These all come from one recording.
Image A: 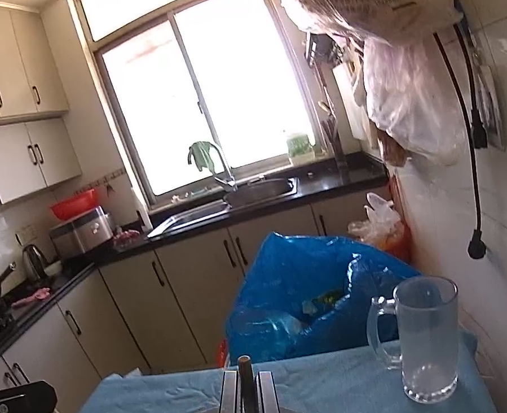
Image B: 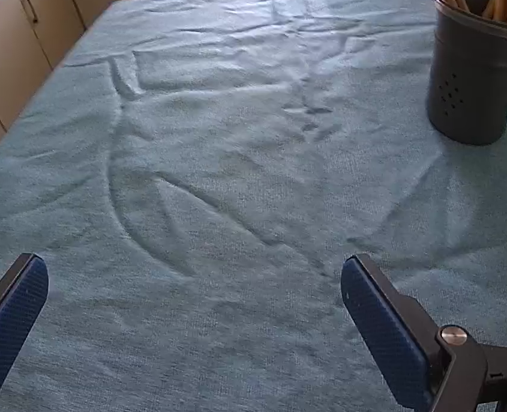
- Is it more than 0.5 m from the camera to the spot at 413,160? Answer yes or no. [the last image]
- no
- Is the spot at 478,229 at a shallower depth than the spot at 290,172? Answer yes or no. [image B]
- yes
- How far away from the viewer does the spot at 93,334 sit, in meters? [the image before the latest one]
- ~1.42 m
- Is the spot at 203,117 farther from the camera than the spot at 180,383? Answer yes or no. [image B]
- yes
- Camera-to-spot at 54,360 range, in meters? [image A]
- ~1.14 m
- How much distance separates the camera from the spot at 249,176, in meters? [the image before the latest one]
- ~2.06 m
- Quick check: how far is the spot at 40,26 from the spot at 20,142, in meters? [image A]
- ~0.96 m
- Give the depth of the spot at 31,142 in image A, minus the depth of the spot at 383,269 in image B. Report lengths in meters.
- 1.50 m
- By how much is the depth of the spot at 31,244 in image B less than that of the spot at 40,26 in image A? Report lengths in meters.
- 1.62 m
